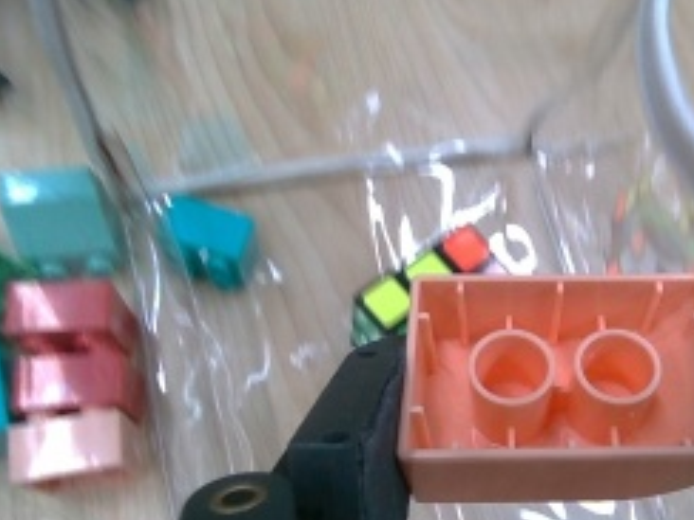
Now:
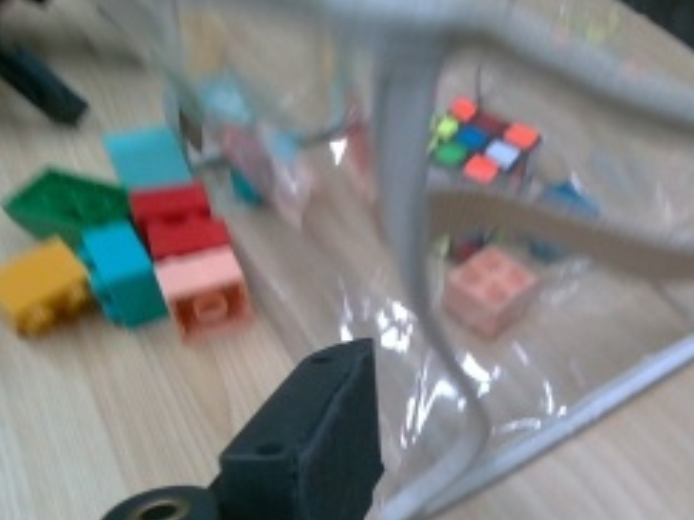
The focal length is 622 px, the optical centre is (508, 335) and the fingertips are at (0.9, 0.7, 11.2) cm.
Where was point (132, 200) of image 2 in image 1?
[8, 302]
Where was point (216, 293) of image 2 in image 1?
[86, 474]
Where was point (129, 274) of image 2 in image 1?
out of view
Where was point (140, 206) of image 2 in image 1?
[13, 319]
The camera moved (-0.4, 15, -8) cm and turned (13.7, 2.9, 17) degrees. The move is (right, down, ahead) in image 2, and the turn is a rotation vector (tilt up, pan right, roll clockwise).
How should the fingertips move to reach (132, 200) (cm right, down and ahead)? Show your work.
In image 1: (8, 302)
Lens distortion: small
Without the rotation = (8, 302) rotated by (-13.7, -2.9, -17) degrees = (-35, 620)
Parallax in y = 620 − 200 = 420 px
Pixels from centre = 620 − 335 = 285 px
Depth = (focal length × move down − pixels from centre × move ahead) / parallax = (622 × 15 − 285 × (-8)) / 420 = (9330 − (-2280)) / 420 = 11610 / 420 = 27.6 cm
Right of the camera ≈ -16.9 cm
Down from the camera ≈ -6.1 cm
From the fingertips = (right, down, depth) − fingertips = (-16.9, -6.1, 27.6) − (0.9, 0.7, 11.2) = (-17.8, -6.8, 16.4) cm
Would closing now pinch that exact spot? no
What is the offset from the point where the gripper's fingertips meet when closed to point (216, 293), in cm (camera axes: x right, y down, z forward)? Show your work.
In image 1: (86, 474)
Lens distortion: small
Without the rotation = (86, 474) rotated by (-13.7, -2.9, -17) degrees = (78, 797)
Parallax in y = 797 − 293 = 504 px
Pixels from centre = 797 − 335 = 462 px
Depth = (focal length × move down − pixels from centre × move ahead) / parallax = (622 × 15 − 462 × (-8)) / 504 = (9330 − (-3696)) / 504 = 13026 / 504 = 25.8 cm
Right of the camera = (x − centre x) × depth / focal length = (216 − 508) × 25.8 / 622 = -12.1 cm
Down from the camera = (y − centre y) × depth / focal length = (293 − 335) × 25.8 / 622 = -1.7 cm
From the fingertips = (right, down, depth) − fingertips = (-12.1, -1.7, 25.8) − (0.9, 0.7, 11.2) = (-13.0, -2.4, 14.6) cm
Would closing now pinch that exact spot? no
